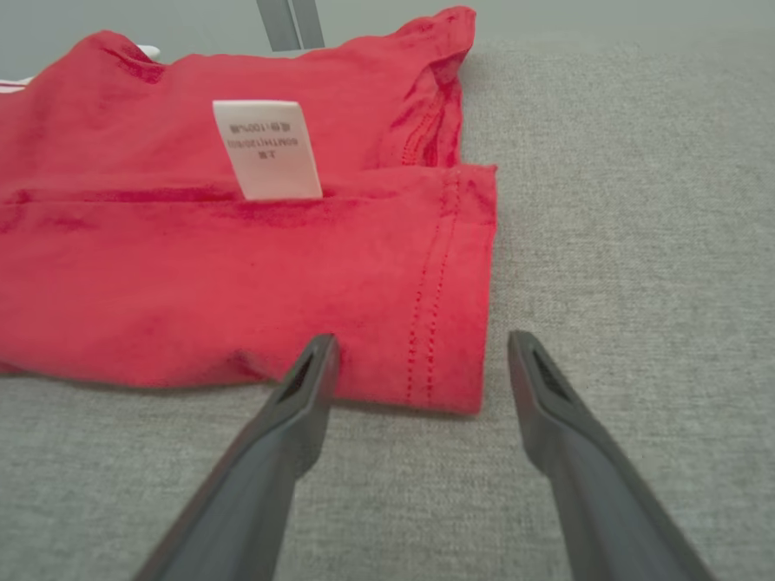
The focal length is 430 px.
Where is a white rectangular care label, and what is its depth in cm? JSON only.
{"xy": [261, 124], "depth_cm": 12.4}
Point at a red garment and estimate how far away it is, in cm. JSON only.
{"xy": [68, 254], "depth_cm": 14.9}
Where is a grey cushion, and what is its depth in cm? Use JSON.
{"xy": [728, 248], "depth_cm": 14.1}
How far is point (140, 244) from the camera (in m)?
0.149
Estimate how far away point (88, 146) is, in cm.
21.4
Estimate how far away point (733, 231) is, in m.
0.146
